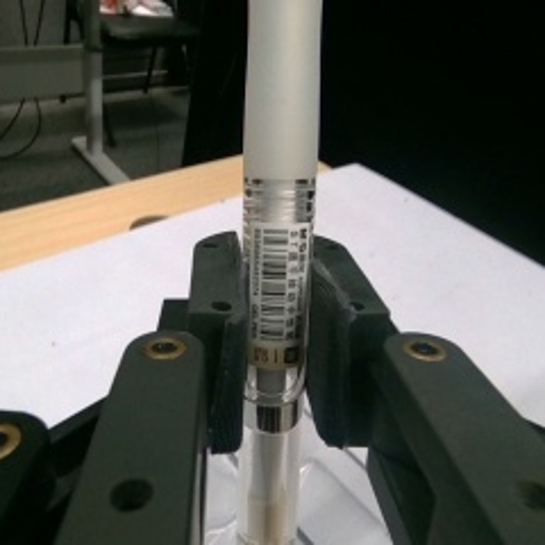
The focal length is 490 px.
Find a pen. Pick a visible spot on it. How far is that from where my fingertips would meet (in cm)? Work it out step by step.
Where the fingertips would meet: at (275, 281), depth: about 11.2 cm
Pen: at (278, 228), depth: about 9.6 cm
Forward = object depth - fingertip depth = 9.6 - 11.2 = -1.6 cm
Right of the fingertips: about -0.1 cm
Down from the fingertips: about -1.1 cm
Total distance = sqrt(forward^2 + right^2 + down^2) = sqrt((-1.6)^2 + (-0.1)^2 + (-1.1)^2) = 1.9 cm
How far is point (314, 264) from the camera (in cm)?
10.0
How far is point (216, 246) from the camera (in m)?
0.114
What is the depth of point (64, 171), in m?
1.644
